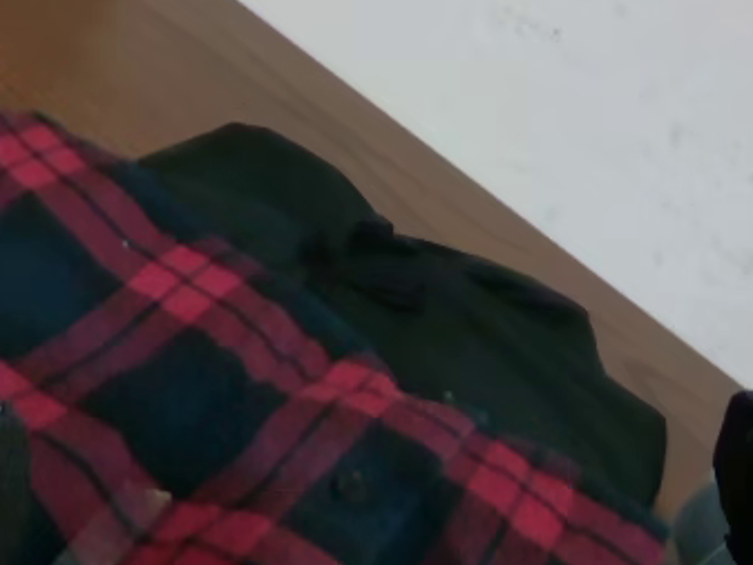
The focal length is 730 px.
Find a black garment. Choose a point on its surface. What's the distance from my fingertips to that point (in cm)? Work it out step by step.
Where the fingertips would meet: pixel (350, 434), depth ≈ 9.5 cm
Black garment: pixel (483, 342), depth ≈ 38.4 cm
Forward = object depth − fingertip depth = 38.4 − 9.5 = 28.9 cm
Right of the fingertips ≈ 6.8 cm
Down from the fingertips ≈ 5.3 cm
Straight-line distance = √(forward² + right² + down²) = √(28.9² + 6.8² + 5.3²) = 30.2 cm
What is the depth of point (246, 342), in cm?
25.7
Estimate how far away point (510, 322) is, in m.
0.41
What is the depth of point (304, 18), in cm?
67.3
